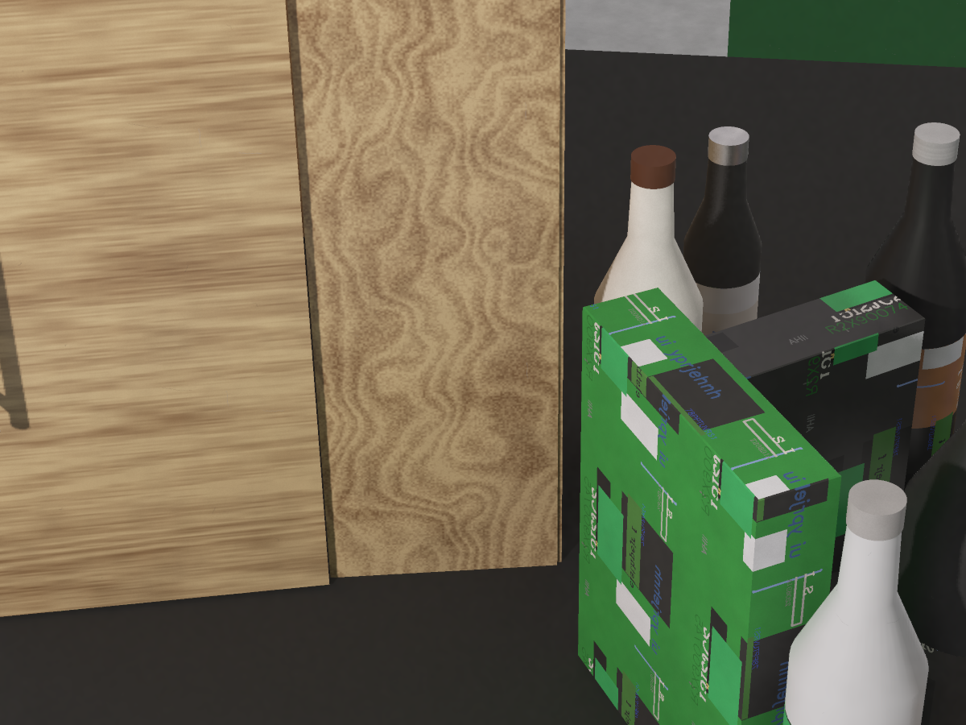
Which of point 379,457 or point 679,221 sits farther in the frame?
point 679,221

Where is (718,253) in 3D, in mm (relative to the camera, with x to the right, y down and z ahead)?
(179, -83, 1582)

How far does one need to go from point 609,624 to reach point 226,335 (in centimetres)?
31.3

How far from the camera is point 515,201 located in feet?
4.375

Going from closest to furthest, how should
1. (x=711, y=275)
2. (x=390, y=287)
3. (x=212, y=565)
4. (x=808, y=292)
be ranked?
1. (x=390, y=287)
2. (x=212, y=565)
3. (x=711, y=275)
4. (x=808, y=292)

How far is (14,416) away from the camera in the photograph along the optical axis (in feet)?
4.505

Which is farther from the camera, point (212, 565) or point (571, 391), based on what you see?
point (571, 391)

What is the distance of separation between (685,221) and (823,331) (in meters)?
0.528

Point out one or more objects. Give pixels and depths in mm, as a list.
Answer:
- bottle [861, 629]: 1109 mm

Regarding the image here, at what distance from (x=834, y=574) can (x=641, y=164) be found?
0.339m

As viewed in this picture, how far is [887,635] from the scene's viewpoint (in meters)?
1.111

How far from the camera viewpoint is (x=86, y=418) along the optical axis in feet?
4.532

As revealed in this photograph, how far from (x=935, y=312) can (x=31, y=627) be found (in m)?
0.669

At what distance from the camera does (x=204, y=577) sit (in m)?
1.471

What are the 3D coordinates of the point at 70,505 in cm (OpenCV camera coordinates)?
(-28.2, 9.8, 142.0)

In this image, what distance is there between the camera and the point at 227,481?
4.678 ft

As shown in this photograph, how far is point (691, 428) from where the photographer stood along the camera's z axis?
45.78 inches

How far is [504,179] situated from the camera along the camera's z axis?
52.11 inches
